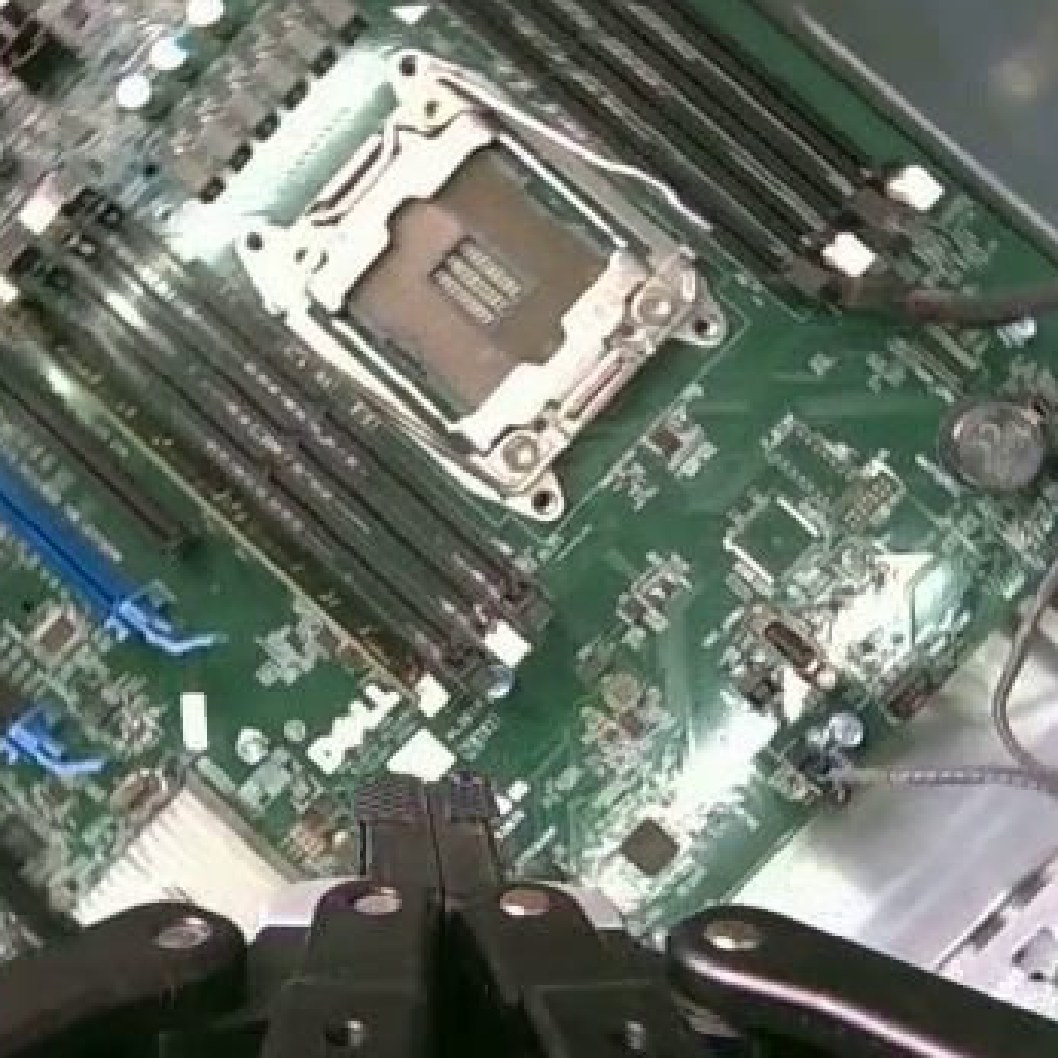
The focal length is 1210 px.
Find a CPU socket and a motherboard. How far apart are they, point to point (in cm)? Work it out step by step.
CPU socket: at (480, 272), depth ≈ 28.9 cm
Motherboard: at (330, 364), depth ≈ 29.3 cm
Difference in the image plane ≈ 4.2 cm
Depth difference = 29.3 - 28.9 = 0.4 cm
Total distance = sqrt(difference in the image plane^2 + depth difference^2) = sqrt(4.2^2 + 0.4^2) = 4.2 cm
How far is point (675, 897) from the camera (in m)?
0.29
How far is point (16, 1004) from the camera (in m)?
0.09
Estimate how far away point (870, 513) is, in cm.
28.0
